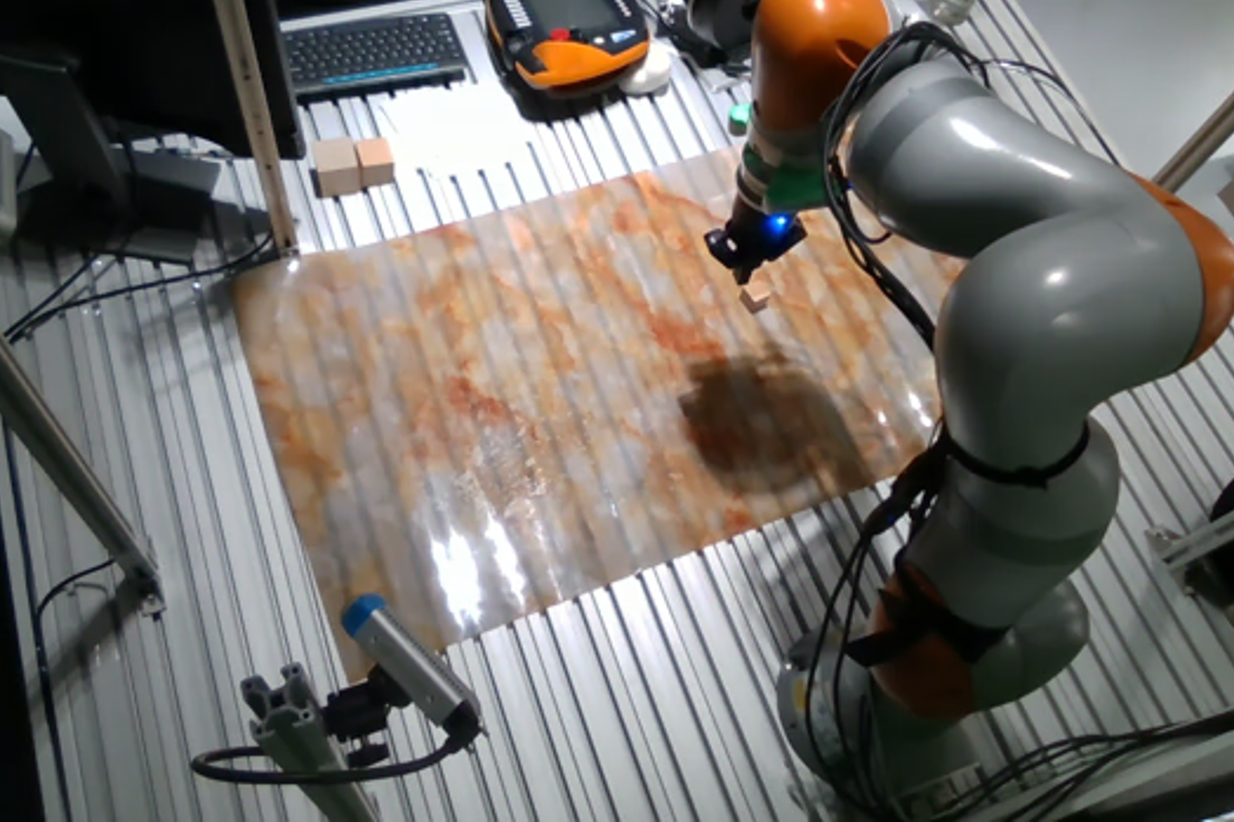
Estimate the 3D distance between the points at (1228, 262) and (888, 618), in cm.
40.5
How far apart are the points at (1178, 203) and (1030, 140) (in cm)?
11.6
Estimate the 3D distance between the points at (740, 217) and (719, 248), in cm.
5.0
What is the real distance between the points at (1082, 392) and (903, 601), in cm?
28.9
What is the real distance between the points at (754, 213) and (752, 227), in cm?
2.2
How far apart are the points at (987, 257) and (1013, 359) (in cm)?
7.9
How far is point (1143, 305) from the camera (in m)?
0.71
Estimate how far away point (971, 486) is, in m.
0.86
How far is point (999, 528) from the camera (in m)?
0.86
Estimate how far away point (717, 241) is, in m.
1.26
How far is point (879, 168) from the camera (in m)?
0.88
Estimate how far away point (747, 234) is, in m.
1.25
